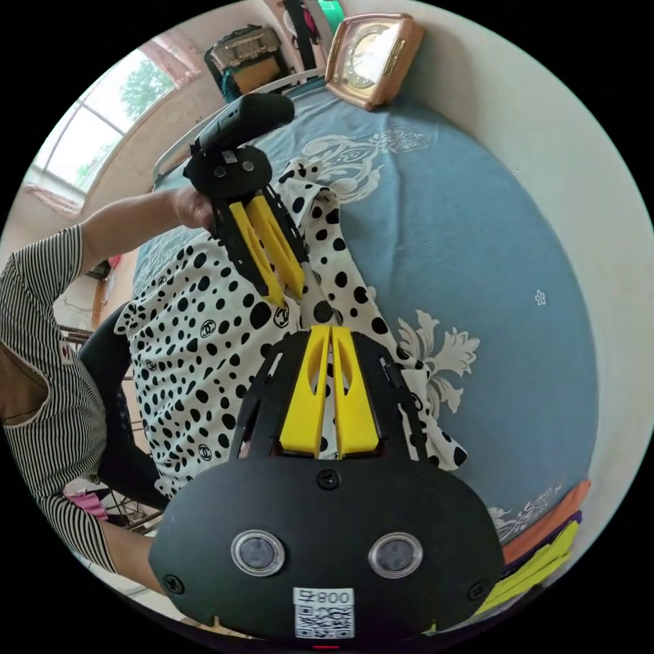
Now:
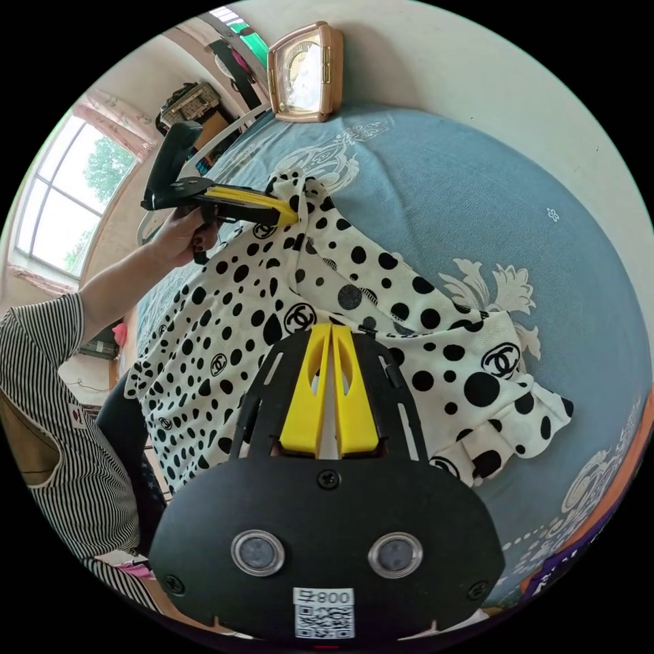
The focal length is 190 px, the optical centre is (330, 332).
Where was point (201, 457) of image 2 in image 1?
[179, 401]
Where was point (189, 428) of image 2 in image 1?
[172, 374]
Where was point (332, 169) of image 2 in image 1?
[354, 174]
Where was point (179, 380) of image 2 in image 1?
[170, 331]
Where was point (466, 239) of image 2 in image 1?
[437, 296]
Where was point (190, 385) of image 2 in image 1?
[179, 339]
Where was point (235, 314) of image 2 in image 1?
[230, 290]
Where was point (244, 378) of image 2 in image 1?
[228, 346]
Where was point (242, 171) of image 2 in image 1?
[272, 136]
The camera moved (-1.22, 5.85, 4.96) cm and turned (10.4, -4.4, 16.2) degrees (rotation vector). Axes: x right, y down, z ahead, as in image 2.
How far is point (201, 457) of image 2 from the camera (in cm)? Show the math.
Match in image 1: (179, 401)
Lens distortion: too large to triangulate
Depth by eye ≈ 22.2 cm
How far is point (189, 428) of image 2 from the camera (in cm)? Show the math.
Match in image 1: (172, 374)
Lens distortion: too large to triangulate
Depth by eye ≈ 25.3 cm
